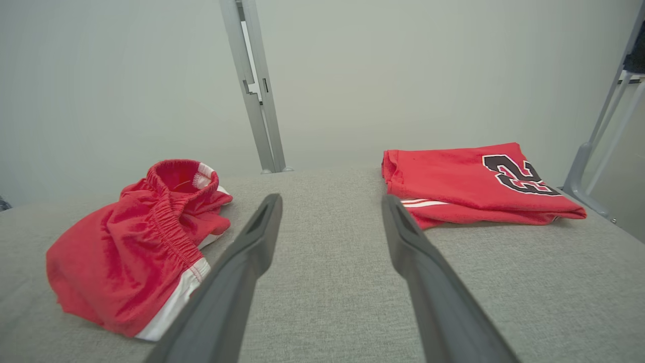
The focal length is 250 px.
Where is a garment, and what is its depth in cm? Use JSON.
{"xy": [136, 241], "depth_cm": 21.5}
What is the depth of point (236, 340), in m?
0.064
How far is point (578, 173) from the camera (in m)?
0.816
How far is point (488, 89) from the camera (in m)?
0.679
